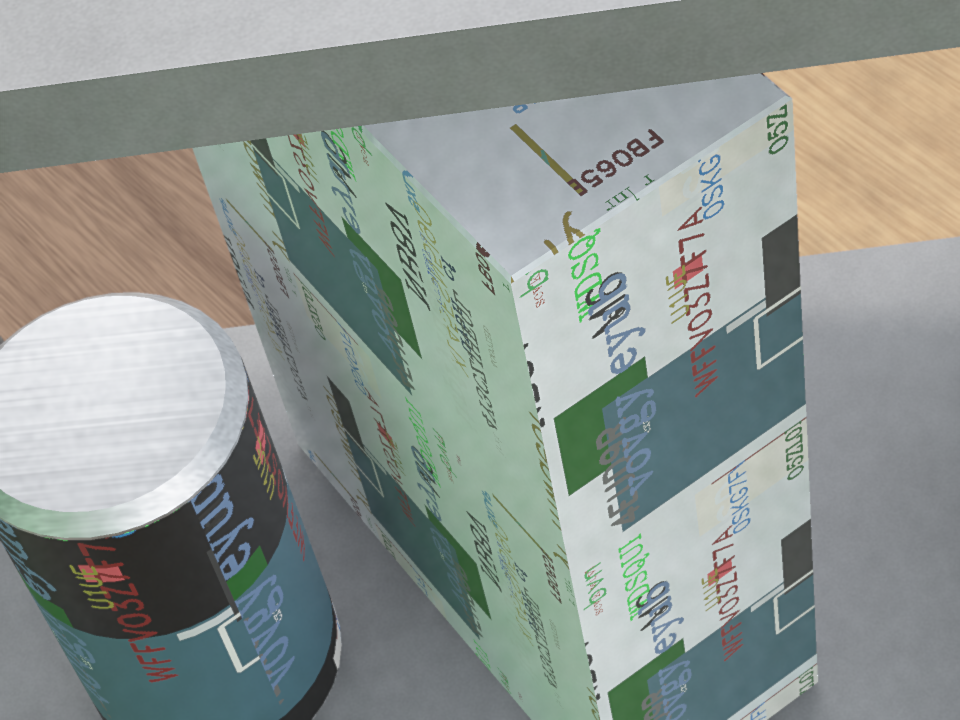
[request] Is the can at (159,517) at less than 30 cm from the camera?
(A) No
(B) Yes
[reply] (A) No
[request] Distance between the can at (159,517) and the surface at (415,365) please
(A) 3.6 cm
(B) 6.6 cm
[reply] (B) 6.6 cm
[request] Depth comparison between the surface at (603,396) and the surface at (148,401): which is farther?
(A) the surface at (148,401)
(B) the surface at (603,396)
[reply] (A) the surface at (148,401)
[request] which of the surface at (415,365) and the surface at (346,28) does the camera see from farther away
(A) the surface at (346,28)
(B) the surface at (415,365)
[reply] (B) the surface at (415,365)
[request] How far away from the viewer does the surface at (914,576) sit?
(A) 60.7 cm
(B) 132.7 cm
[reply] (A) 60.7 cm
